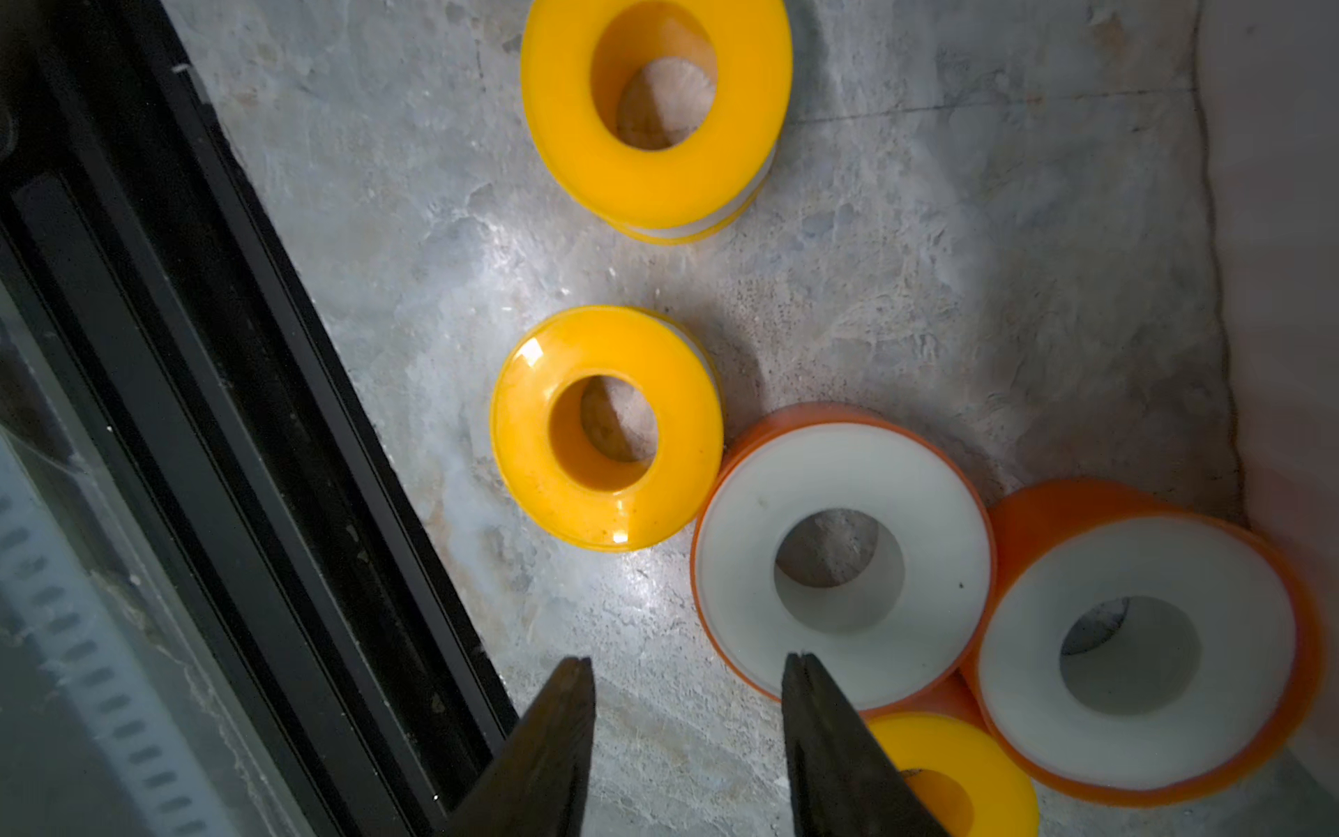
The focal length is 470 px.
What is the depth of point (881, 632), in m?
0.114
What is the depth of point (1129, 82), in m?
0.109
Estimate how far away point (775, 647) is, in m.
0.116
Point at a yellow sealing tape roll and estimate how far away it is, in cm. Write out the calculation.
Location: (671, 196)
Edge pixels: (528, 122), (782, 122)
Size in the image = 782 - 528 = 254 px
True size: about 5.5 cm
Distance from the camera = focal length * true size / size in the image = 470 * 5.5 / 254 = 10.2 cm
